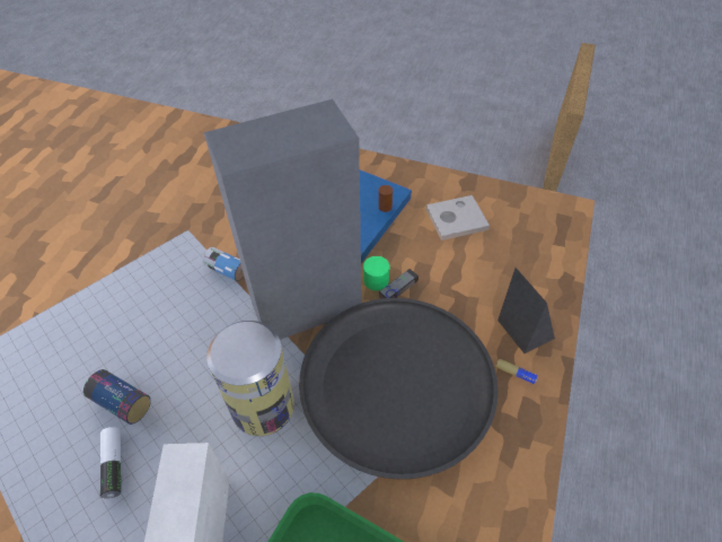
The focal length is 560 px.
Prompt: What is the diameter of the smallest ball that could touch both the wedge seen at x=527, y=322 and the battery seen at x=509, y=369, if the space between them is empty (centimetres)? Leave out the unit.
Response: 2

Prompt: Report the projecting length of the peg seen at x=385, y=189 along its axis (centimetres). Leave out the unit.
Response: 3

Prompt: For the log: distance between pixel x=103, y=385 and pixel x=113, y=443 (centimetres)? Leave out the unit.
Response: 6

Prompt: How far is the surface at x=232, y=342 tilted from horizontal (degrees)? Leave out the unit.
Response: 0

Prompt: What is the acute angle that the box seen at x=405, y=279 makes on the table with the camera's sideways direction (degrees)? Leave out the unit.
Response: 43

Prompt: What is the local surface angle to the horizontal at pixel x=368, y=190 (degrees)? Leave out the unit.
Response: 0

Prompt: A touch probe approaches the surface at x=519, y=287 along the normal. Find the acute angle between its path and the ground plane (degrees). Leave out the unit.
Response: 0

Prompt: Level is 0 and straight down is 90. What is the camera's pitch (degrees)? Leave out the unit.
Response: 52

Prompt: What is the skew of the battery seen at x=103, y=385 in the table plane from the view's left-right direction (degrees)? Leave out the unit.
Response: 29

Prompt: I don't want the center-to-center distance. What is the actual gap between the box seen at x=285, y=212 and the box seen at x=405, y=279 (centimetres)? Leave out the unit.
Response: 3

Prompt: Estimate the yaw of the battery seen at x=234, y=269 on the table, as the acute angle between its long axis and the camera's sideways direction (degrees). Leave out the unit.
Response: 29

